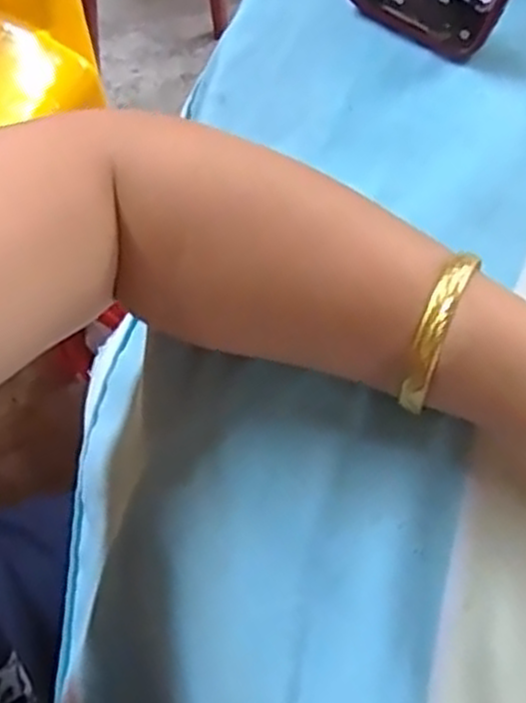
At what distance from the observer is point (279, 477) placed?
0.948 ft

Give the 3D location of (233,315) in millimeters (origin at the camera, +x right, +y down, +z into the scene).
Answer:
(-11, -14, 279)

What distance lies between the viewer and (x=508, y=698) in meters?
0.269

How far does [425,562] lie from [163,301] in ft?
0.409

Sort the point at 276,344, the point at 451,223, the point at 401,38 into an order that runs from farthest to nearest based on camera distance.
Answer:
the point at 401,38 → the point at 451,223 → the point at 276,344

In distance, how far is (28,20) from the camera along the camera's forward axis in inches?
36.37

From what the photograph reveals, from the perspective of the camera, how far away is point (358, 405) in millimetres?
297

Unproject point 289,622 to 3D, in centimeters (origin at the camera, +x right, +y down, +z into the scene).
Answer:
(0.8, 8.5, 27.5)

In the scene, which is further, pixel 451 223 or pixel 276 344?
pixel 451 223

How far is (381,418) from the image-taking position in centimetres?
29.6

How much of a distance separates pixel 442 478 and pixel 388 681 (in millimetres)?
66

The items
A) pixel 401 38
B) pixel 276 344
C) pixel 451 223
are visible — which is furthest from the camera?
pixel 401 38

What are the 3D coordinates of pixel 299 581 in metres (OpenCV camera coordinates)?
(0.012, 0.074, 0.280)

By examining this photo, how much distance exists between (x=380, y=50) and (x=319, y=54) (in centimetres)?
3.0

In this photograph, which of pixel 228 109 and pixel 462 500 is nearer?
pixel 462 500

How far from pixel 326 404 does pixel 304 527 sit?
0.043 m

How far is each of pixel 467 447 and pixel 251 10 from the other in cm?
23.7

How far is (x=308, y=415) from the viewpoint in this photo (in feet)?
0.970

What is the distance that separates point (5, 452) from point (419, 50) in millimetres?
902

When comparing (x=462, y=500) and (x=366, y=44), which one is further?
(x=366, y=44)

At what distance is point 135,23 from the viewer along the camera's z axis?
158.3 cm

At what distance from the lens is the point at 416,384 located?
260 mm

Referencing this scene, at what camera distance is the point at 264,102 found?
0.358 m
